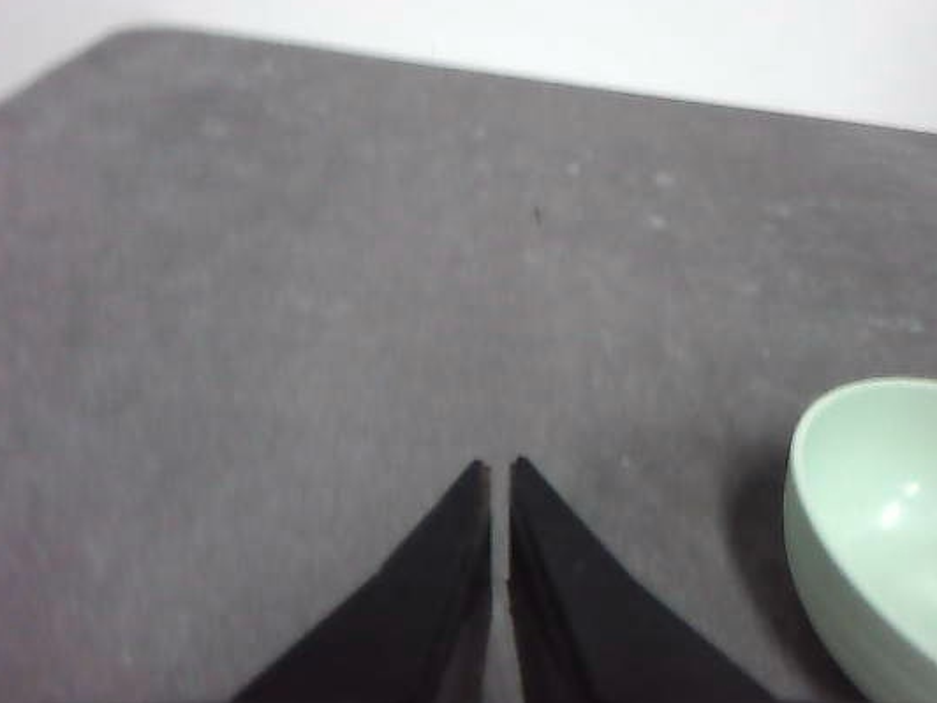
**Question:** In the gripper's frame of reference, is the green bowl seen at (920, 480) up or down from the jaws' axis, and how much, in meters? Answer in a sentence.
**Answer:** Move 0.093 m down.

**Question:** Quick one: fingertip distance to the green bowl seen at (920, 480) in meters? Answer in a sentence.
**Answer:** Distance is 0.226 m.

